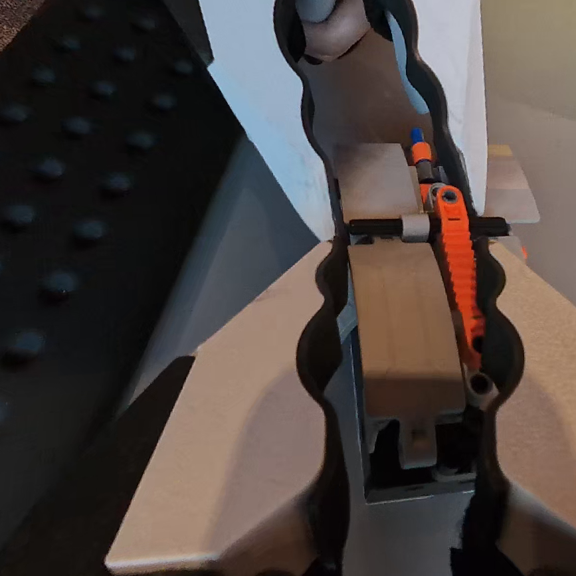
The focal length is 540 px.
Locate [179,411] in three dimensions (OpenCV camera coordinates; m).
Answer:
(-0.015, 0.019, 0.089)

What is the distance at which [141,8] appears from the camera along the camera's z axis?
0.865ft

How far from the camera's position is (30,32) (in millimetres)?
258

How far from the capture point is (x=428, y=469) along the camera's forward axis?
137 mm

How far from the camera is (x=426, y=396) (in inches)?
4.73

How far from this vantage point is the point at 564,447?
0.069 metres

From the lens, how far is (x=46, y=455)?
6.82 inches

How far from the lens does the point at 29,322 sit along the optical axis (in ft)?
0.624

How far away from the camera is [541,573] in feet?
0.179

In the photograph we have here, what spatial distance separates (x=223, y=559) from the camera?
6.6 cm
